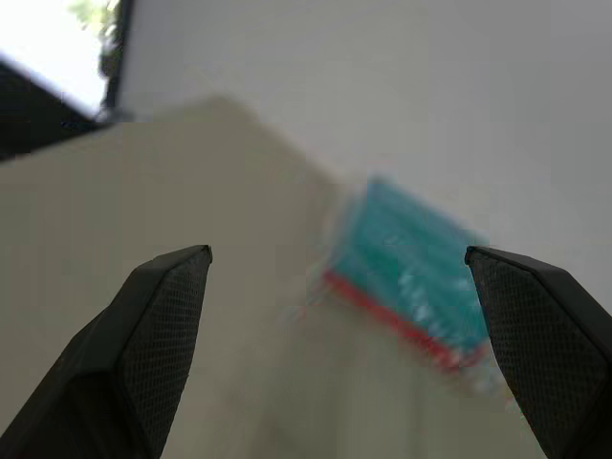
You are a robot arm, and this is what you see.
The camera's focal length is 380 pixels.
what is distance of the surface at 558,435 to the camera approx. 67 millimetres
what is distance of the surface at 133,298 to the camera approx. 68 millimetres
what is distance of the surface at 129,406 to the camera approx. 60 millimetres
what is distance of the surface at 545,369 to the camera approx. 70 millimetres
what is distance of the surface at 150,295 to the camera approx. 69 millimetres
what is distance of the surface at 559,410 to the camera approx. 66 millimetres
